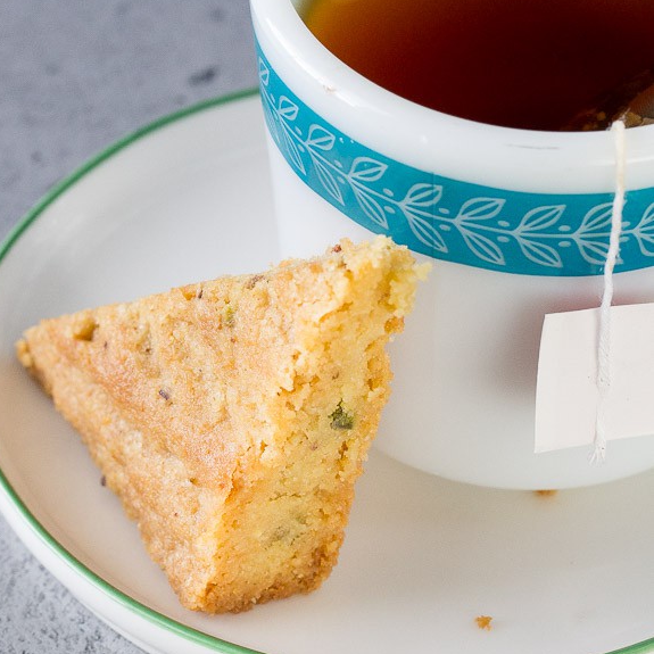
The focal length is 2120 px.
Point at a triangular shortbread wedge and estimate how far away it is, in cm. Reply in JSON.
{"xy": [236, 412], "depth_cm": 31.4}
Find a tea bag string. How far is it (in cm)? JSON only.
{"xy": [609, 292], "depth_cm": 30.4}
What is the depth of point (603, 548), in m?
0.34
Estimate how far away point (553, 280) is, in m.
0.31
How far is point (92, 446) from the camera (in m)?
0.35
